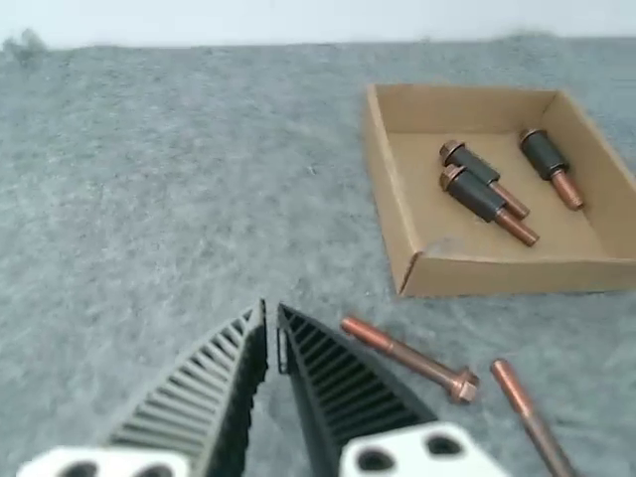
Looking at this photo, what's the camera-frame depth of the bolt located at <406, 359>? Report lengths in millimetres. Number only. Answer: 218
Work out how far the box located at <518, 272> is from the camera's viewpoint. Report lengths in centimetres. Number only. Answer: 23.2
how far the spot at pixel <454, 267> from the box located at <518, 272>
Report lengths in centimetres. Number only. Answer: 3.6
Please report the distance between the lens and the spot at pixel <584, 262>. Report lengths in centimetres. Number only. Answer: 23.0
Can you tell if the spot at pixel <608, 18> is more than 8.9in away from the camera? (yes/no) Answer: yes
